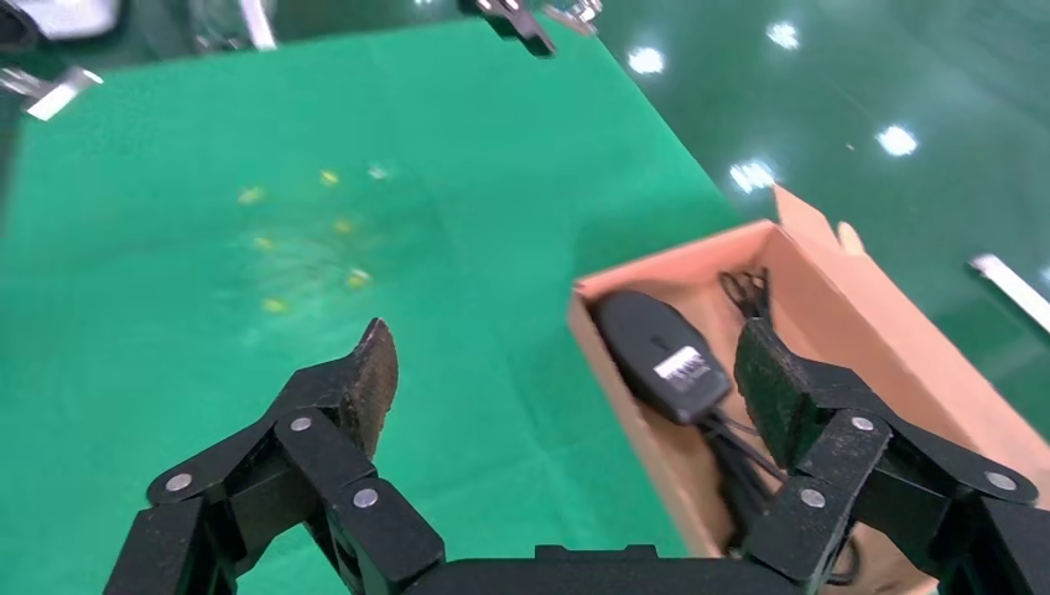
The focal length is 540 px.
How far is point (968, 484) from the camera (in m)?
0.09
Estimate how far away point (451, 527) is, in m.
0.33
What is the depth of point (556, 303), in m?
0.43
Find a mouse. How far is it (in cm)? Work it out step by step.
Location: (659, 353)
Opposite edges: (624, 291), (701, 419)
Size in the image = sqrt((701 - 624)^2 + (419 - 291)^2) = 149 px
True size: about 10.0 cm
Depth = focal length * true size / size in the image = 540 * 10.0 / 149 = 36.2 cm
